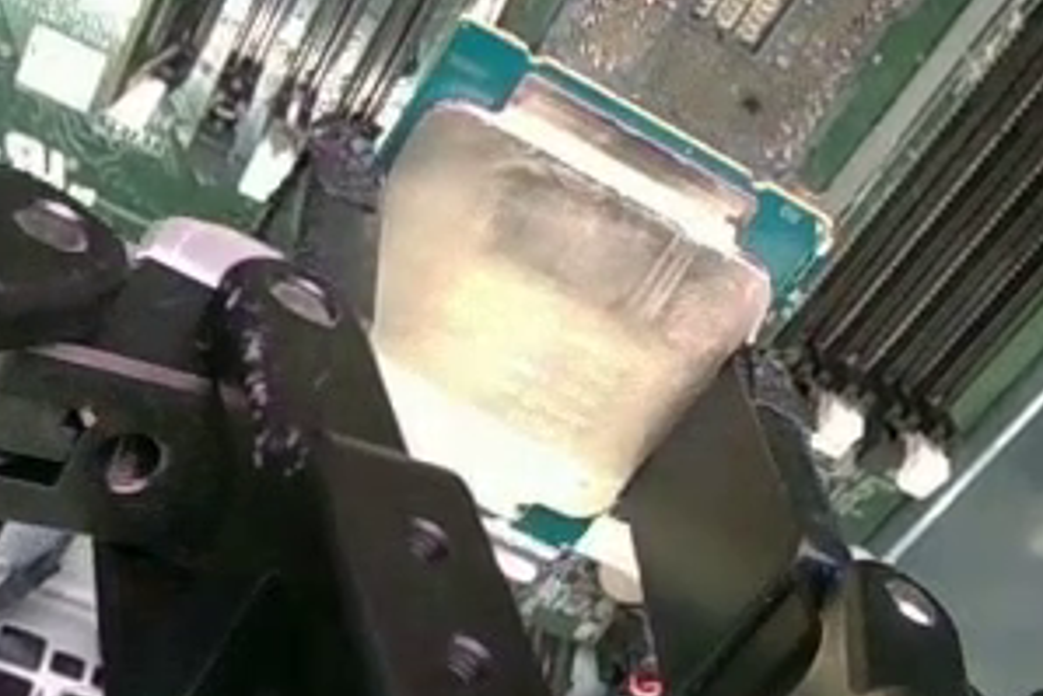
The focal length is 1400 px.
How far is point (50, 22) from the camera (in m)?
0.23
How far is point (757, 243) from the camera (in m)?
0.14
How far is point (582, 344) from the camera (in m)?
0.15
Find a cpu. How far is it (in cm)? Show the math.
Position in the image: (572, 316)
Opposite edges: (384, 204), (703, 386)
Apparent size = √((703 - 384)² + (386 - 204)²) = 367 px
Actual size ≈ 4.0 cm
Depth = focal length · actual size / apparent size = 1400 · 4.0 / 367 = 15.3 cm
